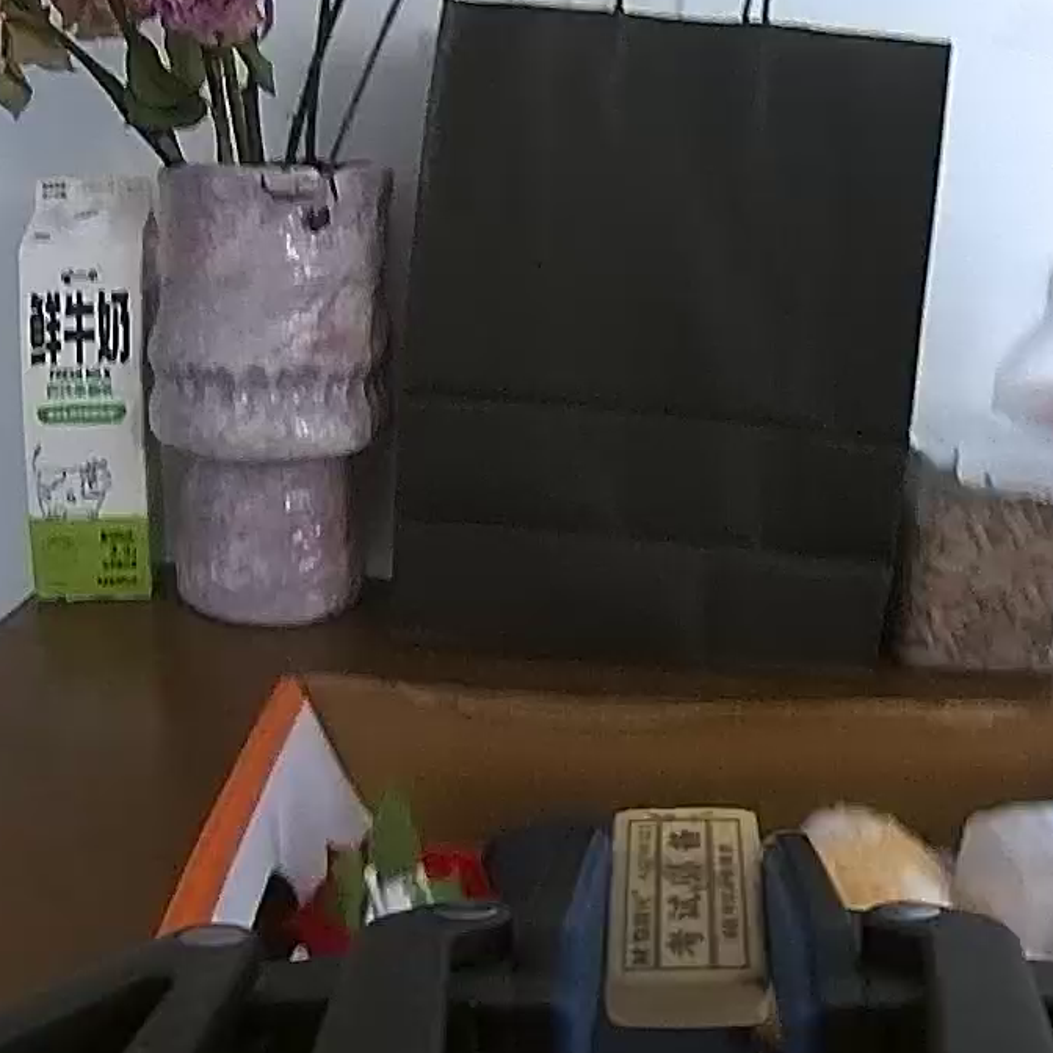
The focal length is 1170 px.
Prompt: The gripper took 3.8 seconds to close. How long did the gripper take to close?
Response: The gripper took 3.8 seconds to close.

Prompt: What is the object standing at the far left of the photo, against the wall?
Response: It is a carton of fresh milk.

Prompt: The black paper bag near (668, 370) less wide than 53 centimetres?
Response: Yes

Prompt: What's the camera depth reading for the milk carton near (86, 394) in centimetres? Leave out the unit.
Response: 57.5

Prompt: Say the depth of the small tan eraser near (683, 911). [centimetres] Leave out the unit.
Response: 12.5

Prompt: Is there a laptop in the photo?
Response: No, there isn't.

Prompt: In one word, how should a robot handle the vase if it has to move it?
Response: Gently

